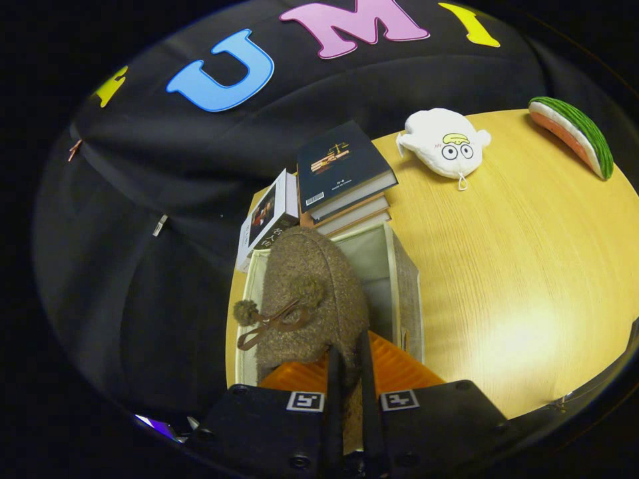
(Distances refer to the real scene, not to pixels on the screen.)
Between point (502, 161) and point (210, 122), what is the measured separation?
0.821 m

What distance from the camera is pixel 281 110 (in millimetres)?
560

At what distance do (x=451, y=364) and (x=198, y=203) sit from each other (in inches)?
39.09

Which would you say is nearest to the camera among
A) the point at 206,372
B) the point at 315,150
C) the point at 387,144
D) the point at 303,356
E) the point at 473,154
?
the point at 303,356

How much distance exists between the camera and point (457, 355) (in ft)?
0.733

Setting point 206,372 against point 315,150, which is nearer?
point 315,150

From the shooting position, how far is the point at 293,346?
107mm

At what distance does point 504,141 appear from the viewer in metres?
0.321

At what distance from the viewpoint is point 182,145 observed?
0.588 metres

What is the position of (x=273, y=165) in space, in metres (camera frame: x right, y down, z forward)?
(-0.172, -0.300, 0.732)

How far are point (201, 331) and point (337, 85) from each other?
3.737 ft

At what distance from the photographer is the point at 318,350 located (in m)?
0.105

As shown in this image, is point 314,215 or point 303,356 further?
point 314,215

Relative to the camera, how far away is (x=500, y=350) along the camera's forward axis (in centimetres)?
18.4

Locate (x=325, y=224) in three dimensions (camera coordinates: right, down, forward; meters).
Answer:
(0.010, -0.031, 0.387)

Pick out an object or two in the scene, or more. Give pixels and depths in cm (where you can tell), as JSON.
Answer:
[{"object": "open storage box", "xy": [409, 293]}, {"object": "wooden table", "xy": [519, 267], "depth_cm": 22.2}, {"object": "brown fuzzy shoe", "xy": [313, 299], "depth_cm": 12.6}, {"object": "watermelon-slice toy", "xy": [576, 133]}, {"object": "white plush toy", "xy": [446, 150], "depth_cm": 30.8}]

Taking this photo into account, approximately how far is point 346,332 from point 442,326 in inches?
9.18

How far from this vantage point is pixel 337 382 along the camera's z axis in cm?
7.8
